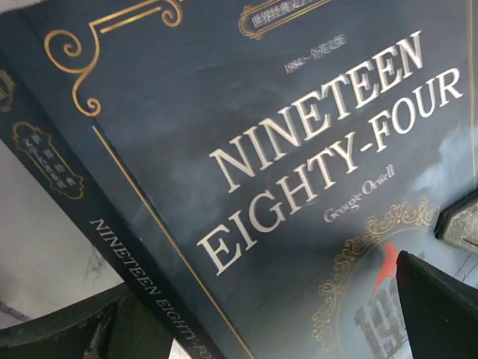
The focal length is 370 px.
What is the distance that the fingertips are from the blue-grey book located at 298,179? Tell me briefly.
My estimate: 4.8 cm.

